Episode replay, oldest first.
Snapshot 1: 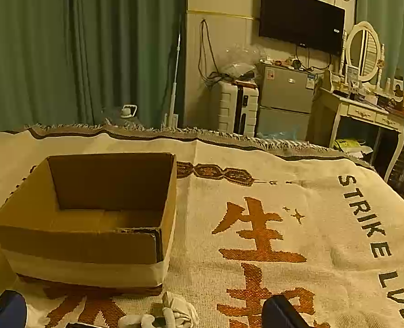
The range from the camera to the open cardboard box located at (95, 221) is 17.4 inches.
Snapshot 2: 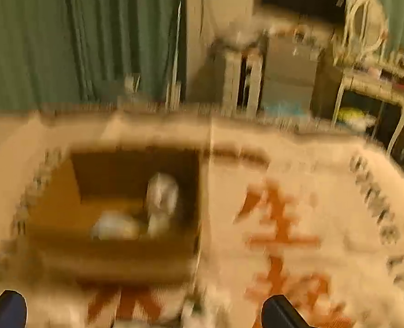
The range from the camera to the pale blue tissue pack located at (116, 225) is 15.4 inches.
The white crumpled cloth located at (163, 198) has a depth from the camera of 15.8 inches.
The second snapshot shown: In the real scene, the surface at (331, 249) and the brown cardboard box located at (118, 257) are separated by 13.8 inches, point to point.
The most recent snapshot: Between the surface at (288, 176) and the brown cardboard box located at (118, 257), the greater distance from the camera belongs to the surface at (288, 176).
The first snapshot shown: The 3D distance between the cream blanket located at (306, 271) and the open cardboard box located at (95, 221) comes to 13.8 inches.
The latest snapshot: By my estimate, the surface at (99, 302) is 12.8 inches from the camera.
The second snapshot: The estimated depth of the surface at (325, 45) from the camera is 80.5 inches.
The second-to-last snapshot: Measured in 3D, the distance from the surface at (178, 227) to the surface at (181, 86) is 76.2 inches.
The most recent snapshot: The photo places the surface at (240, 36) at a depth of 70.6 inches.
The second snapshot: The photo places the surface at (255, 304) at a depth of 13.3 inches.
